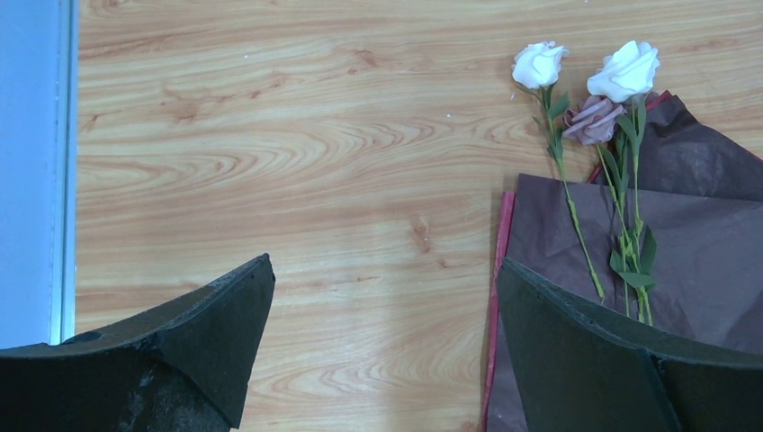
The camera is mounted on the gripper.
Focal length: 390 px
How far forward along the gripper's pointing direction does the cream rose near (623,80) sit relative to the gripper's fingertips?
Estimated 193 millimetres.
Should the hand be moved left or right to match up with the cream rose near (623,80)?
Hmm, right.
